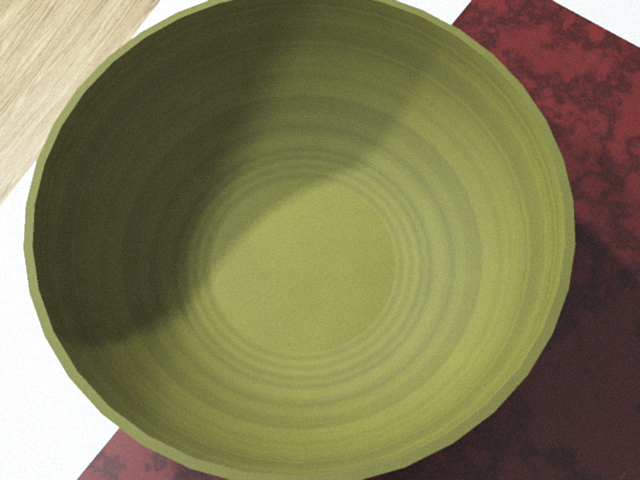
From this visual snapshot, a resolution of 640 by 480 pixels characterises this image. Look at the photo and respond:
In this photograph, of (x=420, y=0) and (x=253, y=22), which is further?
(x=420, y=0)

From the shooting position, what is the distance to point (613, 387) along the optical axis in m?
0.290

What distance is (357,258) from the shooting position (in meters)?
0.306

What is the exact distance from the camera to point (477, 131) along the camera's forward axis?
0.295m

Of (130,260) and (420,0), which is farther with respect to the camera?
(420,0)

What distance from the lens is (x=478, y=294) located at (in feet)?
0.932

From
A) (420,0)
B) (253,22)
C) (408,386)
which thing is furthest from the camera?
(420,0)

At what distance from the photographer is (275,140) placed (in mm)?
321

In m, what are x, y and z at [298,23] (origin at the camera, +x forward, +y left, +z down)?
(0.301, 0.008, -0.081)

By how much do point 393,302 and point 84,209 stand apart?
117 mm

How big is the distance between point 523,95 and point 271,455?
0.477 ft

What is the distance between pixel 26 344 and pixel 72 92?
0.851 metres

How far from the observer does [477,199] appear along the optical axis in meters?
0.297

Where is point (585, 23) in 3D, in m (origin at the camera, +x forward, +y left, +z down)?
(0.354, -0.117, -0.096)

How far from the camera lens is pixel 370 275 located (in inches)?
11.95

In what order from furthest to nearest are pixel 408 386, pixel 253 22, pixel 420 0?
pixel 420 0
pixel 253 22
pixel 408 386

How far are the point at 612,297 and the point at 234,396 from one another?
0.481 feet

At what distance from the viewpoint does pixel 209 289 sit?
0.301m

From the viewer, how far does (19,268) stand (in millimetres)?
310

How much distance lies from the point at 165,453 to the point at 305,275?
9.8cm

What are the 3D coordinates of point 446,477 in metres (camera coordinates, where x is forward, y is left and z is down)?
(0.278, -0.044, 0.082)

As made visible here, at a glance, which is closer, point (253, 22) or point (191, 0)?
point (253, 22)
